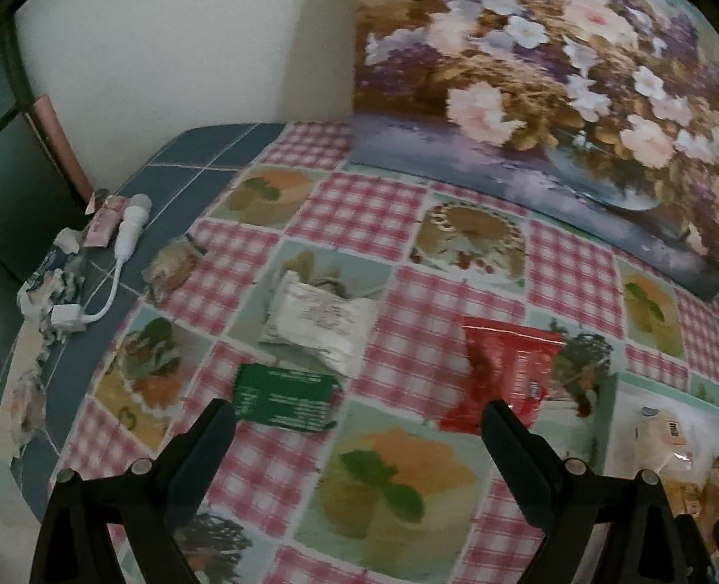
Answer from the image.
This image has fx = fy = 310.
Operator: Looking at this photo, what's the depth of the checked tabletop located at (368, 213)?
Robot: Looks like 323 millimeters.
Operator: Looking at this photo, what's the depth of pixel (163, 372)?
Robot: Looks like 231 millimeters.
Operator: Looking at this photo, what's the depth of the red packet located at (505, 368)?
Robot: Looks like 172 millimeters.
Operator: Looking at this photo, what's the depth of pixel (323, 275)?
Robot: Looks like 279 millimeters.
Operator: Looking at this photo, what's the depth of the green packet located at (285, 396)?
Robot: Looks like 193 millimeters.
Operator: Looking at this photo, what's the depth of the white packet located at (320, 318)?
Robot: Looks like 234 millimeters.
